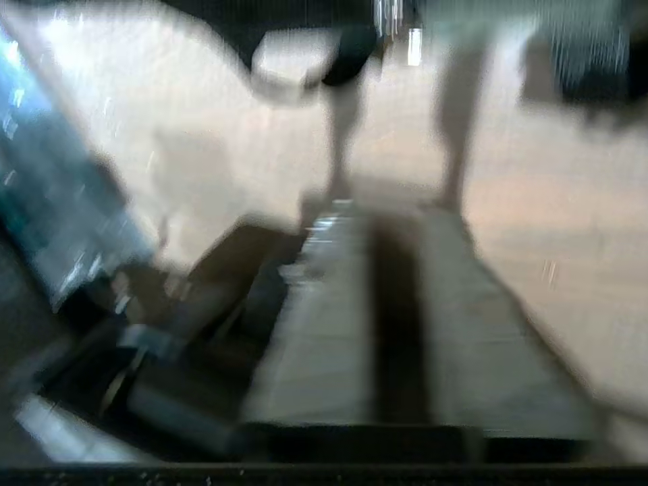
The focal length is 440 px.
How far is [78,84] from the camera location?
0.49m

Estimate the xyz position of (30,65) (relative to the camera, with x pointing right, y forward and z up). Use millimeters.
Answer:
(-313, 488, 190)

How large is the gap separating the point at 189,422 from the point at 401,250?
23.3 cm

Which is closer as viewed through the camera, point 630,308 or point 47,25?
point 630,308

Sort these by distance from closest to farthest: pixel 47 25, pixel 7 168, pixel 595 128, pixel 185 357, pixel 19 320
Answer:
1. pixel 595 128
2. pixel 185 357
3. pixel 47 25
4. pixel 7 168
5. pixel 19 320

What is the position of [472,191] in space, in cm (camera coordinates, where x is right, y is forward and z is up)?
(11.7, 33.5, 4.0)

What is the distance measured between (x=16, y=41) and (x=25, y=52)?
12mm

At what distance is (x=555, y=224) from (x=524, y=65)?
121 millimetres

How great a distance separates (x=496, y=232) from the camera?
0.35 metres

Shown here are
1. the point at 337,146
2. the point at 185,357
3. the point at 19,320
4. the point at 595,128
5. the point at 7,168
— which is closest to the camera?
the point at 595,128

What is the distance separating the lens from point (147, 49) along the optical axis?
0.41 metres

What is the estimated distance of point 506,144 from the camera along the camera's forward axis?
0.30 meters

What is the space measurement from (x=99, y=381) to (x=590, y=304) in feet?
1.23

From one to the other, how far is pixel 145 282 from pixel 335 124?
1.697 ft

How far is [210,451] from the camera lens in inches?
10.10

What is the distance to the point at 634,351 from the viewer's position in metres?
0.35

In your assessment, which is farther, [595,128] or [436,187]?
[436,187]

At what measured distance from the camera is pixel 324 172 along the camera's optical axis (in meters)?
0.40

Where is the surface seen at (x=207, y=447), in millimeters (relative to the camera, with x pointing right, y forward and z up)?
(-66, 255, -117)

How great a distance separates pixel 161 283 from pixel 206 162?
1.043 ft

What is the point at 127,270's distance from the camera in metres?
0.75

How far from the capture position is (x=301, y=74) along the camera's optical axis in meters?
0.36

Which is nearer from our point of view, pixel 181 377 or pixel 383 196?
pixel 181 377
